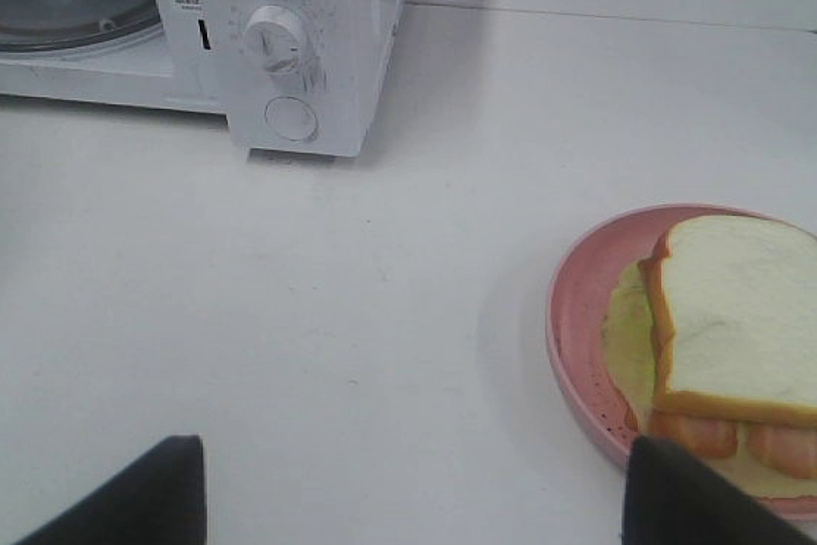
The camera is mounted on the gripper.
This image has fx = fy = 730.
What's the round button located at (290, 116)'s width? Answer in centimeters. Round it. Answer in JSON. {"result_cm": 4}
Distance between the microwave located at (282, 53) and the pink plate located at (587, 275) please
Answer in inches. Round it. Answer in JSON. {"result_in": 9}
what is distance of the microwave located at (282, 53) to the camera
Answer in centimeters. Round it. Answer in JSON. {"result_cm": 45}
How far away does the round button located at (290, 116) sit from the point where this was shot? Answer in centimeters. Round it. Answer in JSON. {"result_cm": 50}
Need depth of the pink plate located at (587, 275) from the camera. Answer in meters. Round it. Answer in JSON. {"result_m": 0.45}
